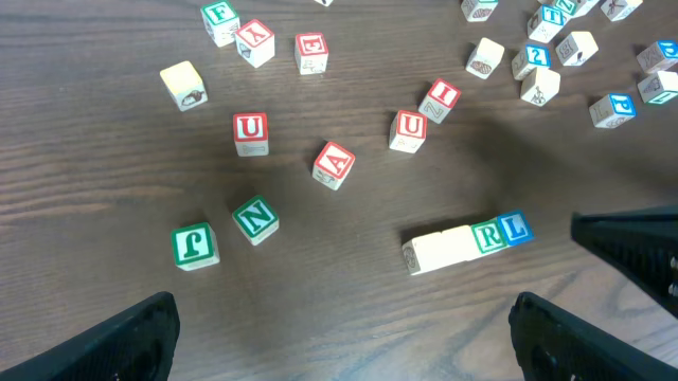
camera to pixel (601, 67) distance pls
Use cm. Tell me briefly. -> The distance from the camera to pixel (601, 67) is 48 centimeters.
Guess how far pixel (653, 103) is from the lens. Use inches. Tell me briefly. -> Seen from the camera, pixel (653, 103) lies at a depth of 18 inches.
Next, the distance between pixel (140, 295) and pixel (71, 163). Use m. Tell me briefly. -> The distance separating pixel (140, 295) and pixel (71, 163) is roughly 0.14 meters.
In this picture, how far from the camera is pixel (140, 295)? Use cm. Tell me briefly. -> Relative to the camera, pixel (140, 295) sits at a depth of 28 centimeters.
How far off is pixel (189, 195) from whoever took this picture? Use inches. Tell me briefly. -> Pixel (189, 195) sits 12 inches from the camera.
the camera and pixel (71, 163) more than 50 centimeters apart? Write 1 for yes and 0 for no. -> 0
